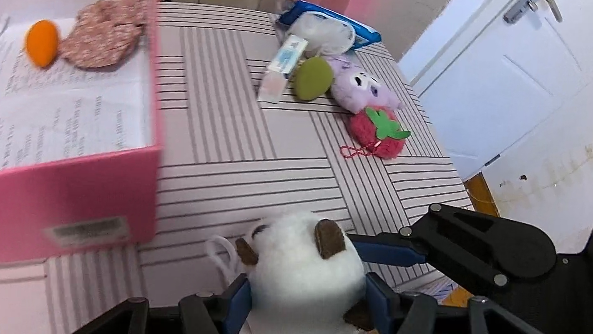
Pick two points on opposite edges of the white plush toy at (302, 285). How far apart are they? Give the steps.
Real size ≈ 5.5 cm
Edges: (251, 294), (364, 276)
Apparent size = √((364 − 251)² + (294 − 276)²) = 114 px
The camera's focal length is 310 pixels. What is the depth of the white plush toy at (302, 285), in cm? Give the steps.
Distance = focal length × real size / apparent size = 310 × 5.5 / 114 = 15.0 cm
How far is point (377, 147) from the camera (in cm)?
31.9
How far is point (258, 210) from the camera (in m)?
0.246
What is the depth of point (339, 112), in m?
0.342
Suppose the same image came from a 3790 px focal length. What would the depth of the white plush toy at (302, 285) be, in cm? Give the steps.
Distance = focal length × real size / apparent size = 3790 × 5.5 / 114 = 182.9 cm
